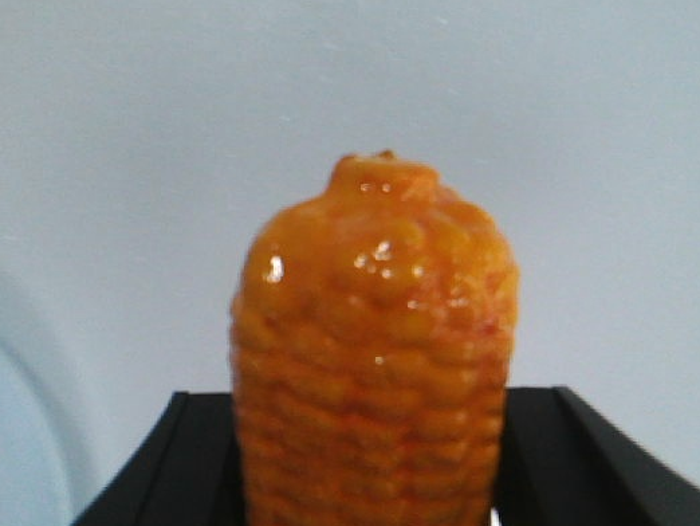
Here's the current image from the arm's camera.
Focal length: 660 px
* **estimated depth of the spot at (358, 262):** 8.5 cm
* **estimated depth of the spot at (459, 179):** 22.4 cm
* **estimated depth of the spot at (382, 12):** 22.2 cm
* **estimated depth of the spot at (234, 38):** 22.4 cm
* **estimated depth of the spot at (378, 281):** 8.5 cm
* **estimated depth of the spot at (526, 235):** 22.4 cm
